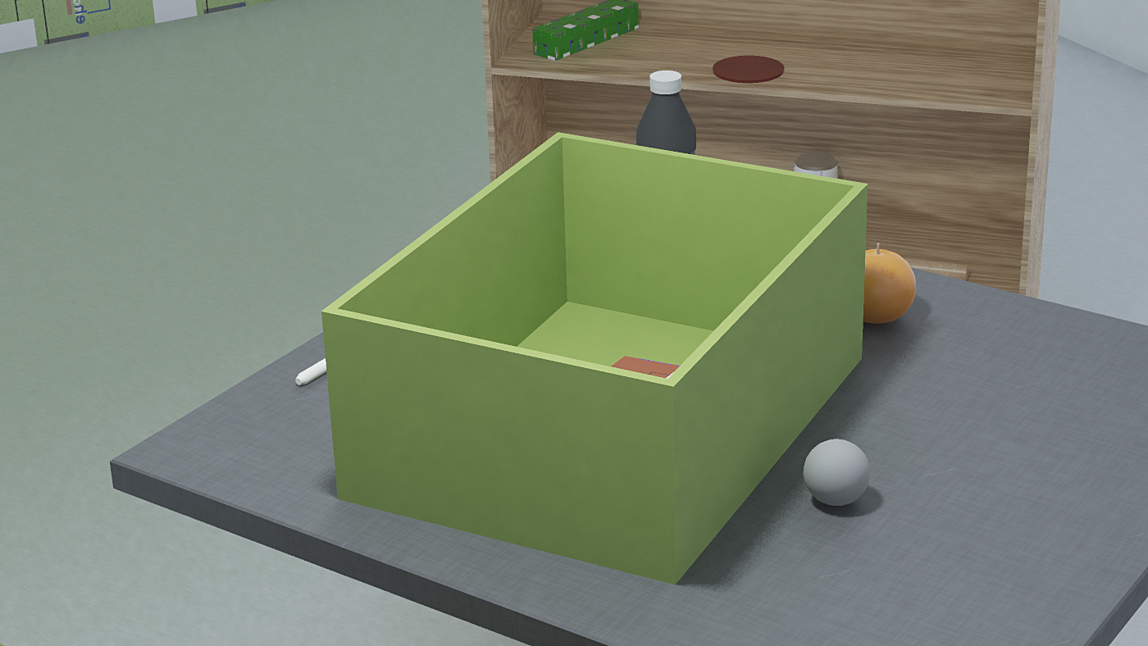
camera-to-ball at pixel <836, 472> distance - 1.76 m
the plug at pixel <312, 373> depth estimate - 2.00 m
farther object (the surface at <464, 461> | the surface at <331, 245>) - The surface at <331, 245>
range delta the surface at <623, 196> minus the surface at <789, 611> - 0.39 m
